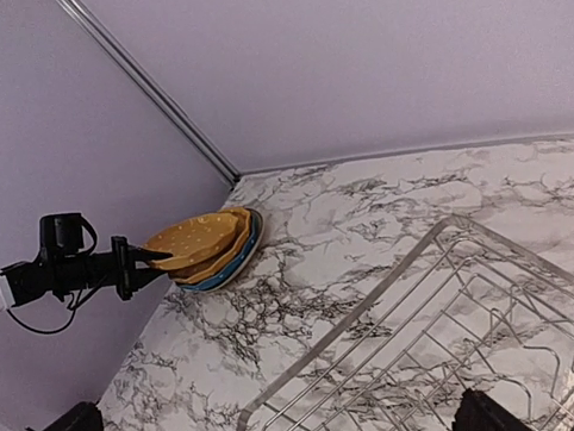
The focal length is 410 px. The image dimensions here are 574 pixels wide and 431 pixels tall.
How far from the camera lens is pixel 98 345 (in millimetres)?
787

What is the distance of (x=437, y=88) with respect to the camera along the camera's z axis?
0.57 meters

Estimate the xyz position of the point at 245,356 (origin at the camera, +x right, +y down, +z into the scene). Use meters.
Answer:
(-0.061, 0.210, 0.586)

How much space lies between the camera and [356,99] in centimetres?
66.9

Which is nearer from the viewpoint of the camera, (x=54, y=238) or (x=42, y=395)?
(x=54, y=238)

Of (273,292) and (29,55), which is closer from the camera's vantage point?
(273,292)

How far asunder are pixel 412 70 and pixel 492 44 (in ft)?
0.44

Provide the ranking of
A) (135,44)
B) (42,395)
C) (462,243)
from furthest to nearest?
(135,44), (42,395), (462,243)

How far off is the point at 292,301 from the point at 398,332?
0.19 meters

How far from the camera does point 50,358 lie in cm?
70.9

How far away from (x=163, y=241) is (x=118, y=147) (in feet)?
0.83

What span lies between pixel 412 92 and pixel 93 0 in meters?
0.70

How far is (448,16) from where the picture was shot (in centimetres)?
46.5

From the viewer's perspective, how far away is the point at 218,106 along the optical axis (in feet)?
2.85

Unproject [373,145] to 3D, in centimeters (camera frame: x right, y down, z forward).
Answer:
(15.8, -12.7, 73.3)

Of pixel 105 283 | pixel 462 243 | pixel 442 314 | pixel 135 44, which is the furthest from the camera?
pixel 135 44

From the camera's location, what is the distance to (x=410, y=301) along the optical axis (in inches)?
19.01

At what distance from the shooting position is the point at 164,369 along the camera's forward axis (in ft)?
2.22

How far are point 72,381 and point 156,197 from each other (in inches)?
18.22

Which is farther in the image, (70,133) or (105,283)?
(70,133)

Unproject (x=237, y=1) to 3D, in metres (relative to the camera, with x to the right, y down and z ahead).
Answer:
(-0.079, -0.351, 0.609)

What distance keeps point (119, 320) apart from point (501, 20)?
88.9 centimetres

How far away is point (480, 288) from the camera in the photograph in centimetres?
43.3
